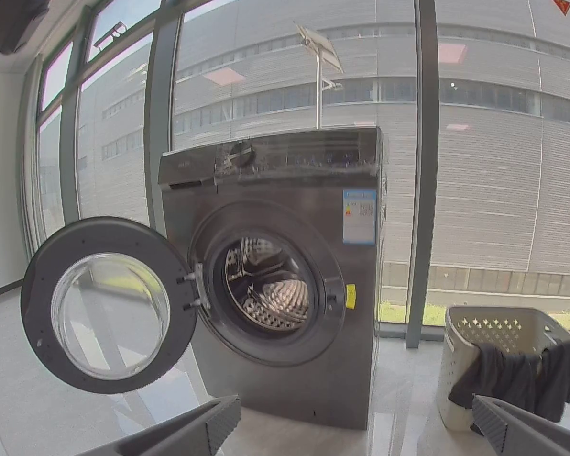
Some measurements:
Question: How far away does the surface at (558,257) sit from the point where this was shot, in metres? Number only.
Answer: 0.700

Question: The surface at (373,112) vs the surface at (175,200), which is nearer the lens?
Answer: surface at (175,200)

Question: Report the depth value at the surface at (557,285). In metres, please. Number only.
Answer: 0.706

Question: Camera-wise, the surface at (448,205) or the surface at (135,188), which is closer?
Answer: surface at (448,205)

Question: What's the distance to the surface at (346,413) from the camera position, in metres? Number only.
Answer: 0.559

